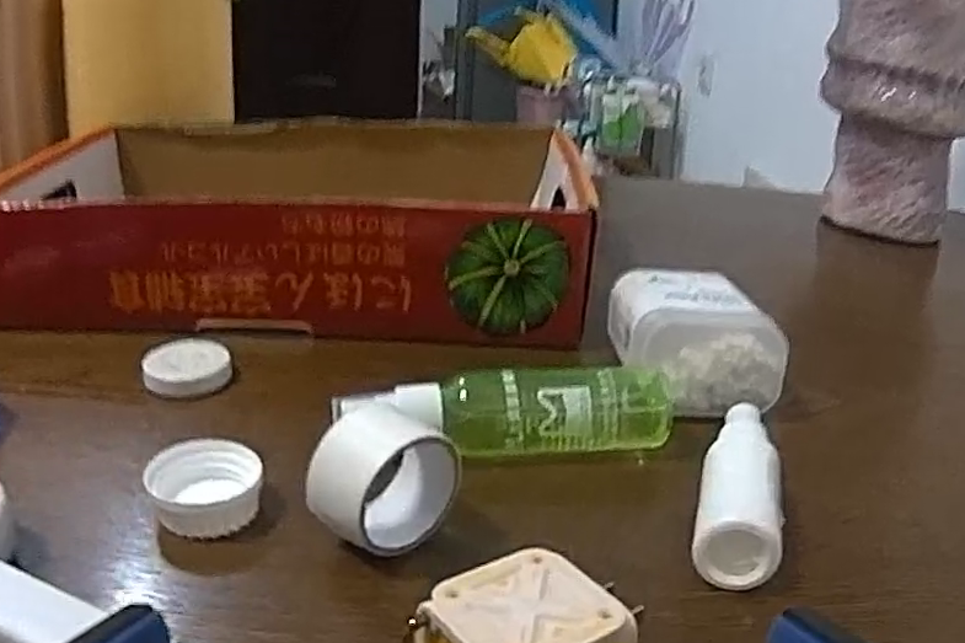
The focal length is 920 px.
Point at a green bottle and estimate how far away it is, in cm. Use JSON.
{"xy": [607, 406], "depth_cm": 34.8}
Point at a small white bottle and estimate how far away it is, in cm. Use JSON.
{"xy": [738, 523], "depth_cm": 27.6}
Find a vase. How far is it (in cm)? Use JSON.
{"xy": [901, 79], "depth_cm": 61.9}
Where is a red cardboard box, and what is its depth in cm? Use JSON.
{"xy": [334, 229], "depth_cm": 42.3}
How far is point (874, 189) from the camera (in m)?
0.676
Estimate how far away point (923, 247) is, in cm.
68.6
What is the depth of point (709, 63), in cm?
193.7
